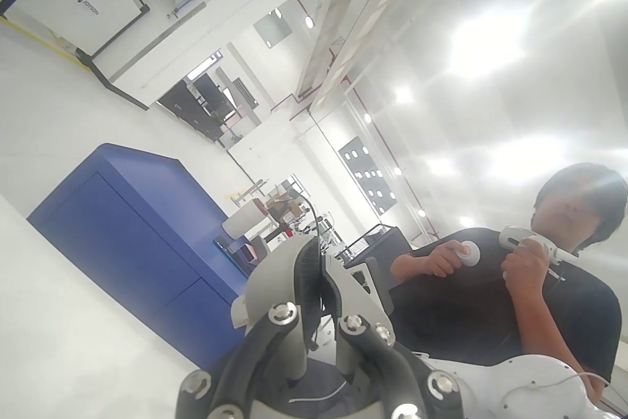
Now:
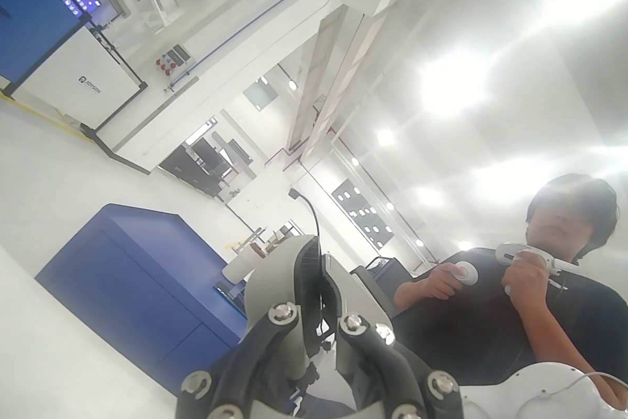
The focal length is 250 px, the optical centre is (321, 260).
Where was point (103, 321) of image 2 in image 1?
[100, 267]
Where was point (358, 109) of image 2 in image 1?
[378, 58]
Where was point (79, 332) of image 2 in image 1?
[75, 278]
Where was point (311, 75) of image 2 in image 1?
[330, 13]
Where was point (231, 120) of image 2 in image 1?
[238, 56]
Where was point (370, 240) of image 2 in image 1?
[372, 205]
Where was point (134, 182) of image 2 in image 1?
[130, 117]
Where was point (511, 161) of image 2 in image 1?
[530, 139]
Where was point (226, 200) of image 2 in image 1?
[227, 146]
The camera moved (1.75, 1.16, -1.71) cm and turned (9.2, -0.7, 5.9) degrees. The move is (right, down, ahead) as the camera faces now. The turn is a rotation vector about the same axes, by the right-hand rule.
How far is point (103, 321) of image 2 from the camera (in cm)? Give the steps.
Same point in image 1: (100, 267)
Lens distortion: too large to triangulate
Depth by eye ≈ 50.1 cm
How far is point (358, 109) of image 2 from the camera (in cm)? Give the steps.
Same point in image 1: (378, 58)
Lens distortion: too large to triangulate
Depth by eye ≈ 614.1 cm
